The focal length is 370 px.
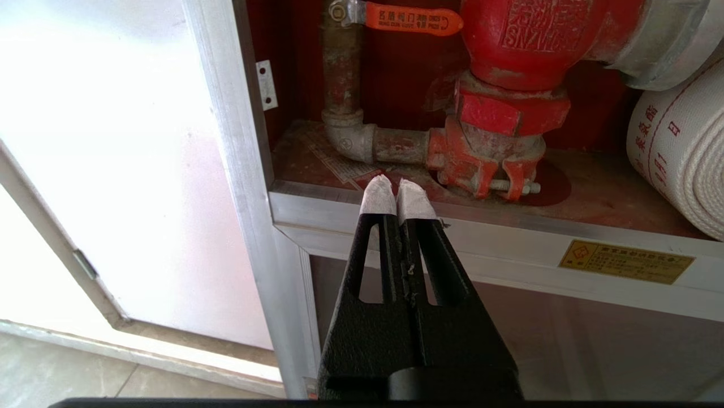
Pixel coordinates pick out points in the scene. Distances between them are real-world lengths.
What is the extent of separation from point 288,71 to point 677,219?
40.3 centimetres

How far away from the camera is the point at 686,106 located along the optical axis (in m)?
0.281

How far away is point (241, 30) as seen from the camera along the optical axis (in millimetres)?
254

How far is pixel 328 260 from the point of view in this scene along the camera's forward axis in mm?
387

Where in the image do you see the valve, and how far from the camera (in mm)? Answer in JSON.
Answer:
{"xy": [509, 102], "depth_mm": 290}

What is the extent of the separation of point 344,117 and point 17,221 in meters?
0.892

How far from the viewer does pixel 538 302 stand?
14.14 inches

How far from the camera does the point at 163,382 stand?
44.56 inches

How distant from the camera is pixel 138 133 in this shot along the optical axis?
0.614 metres

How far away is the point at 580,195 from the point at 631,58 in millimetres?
133

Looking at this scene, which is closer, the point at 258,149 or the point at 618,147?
the point at 258,149

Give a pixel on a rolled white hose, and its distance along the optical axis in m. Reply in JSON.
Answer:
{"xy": [684, 153], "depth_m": 0.279}

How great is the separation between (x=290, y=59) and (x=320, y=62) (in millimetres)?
35

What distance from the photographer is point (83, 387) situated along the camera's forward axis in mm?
1119

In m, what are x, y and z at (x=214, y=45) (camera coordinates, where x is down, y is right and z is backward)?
(-0.113, -0.106, -0.258)

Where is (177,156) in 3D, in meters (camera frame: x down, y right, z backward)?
(-0.086, -0.322, -0.629)

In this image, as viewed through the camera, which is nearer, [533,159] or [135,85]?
[533,159]

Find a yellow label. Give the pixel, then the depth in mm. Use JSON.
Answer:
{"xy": [625, 262], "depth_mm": 307}

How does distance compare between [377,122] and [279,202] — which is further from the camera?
[377,122]

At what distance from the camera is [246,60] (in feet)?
0.878
